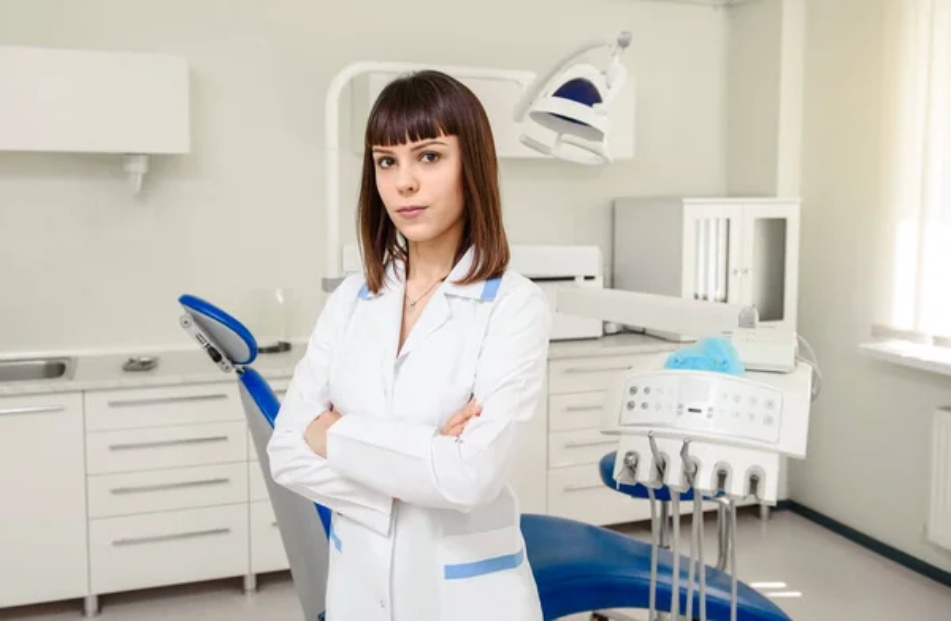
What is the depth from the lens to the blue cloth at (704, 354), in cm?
181.1
